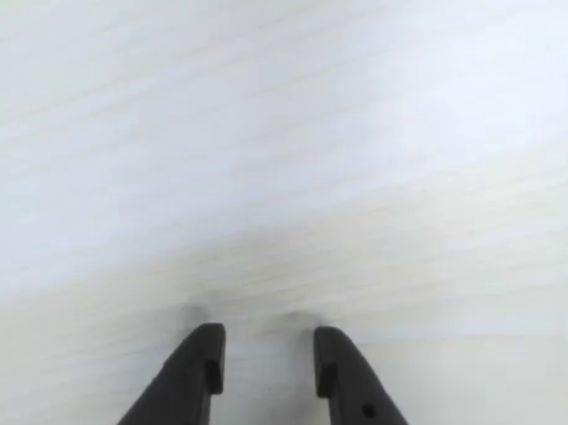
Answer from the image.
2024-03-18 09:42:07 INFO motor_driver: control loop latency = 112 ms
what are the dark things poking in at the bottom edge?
those are the two fingers of the gripper.
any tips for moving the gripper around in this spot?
go slowly and lower it gently so the tips don't bump or scratch the surface underneath.
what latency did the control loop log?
the control loop latency was logged as 112 ms.
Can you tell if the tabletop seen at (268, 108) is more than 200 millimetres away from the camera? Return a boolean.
False
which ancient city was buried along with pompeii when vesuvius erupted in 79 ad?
herculaneum
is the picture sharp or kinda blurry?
it's fairly soft and blurry, with little fine detail showing.
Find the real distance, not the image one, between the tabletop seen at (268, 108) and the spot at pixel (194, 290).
Around 61 millimetres.
